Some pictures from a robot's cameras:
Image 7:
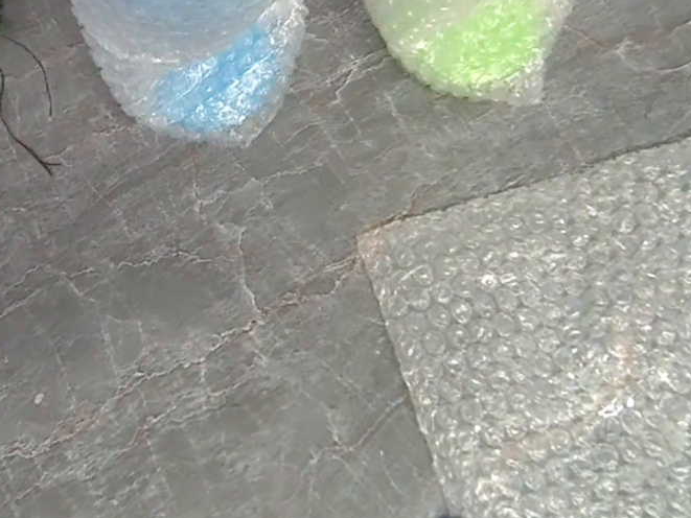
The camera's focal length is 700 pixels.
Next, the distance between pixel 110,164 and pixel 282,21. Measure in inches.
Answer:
4.4 in.
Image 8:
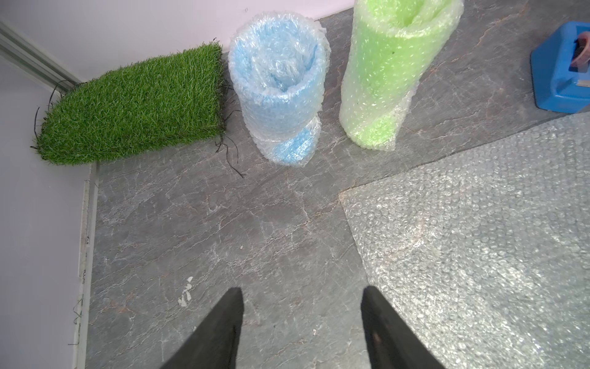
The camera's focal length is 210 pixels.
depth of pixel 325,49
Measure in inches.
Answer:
7.7 in.
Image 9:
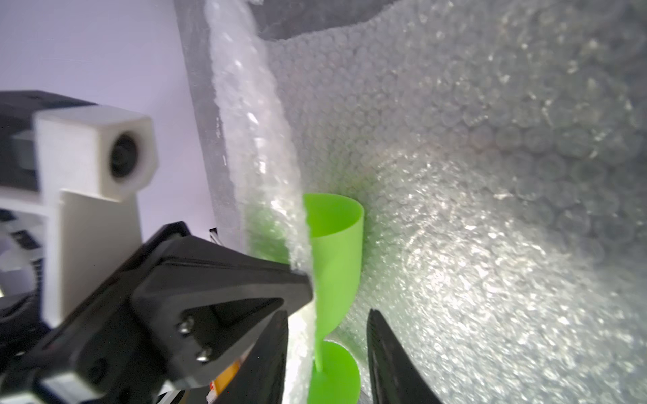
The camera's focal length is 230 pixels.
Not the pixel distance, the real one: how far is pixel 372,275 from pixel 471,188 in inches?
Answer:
4.1 in.
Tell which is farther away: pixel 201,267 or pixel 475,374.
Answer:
Pixel 475,374.
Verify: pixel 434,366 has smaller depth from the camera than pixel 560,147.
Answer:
No.
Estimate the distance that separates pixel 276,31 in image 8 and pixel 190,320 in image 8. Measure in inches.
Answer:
14.0 in.
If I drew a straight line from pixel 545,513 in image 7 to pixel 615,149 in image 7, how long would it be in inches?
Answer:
6.2 in.
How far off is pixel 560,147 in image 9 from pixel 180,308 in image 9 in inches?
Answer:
6.8 in.
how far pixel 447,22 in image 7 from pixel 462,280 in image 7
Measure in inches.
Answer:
4.3 in.
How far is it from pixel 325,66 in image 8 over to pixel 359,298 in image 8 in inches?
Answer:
10.3 in.
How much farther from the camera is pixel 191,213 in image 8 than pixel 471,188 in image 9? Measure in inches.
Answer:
8.7 in.
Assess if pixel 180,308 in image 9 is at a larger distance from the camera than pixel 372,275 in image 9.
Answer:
No.
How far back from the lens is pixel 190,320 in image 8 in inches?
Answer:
11.4 in.
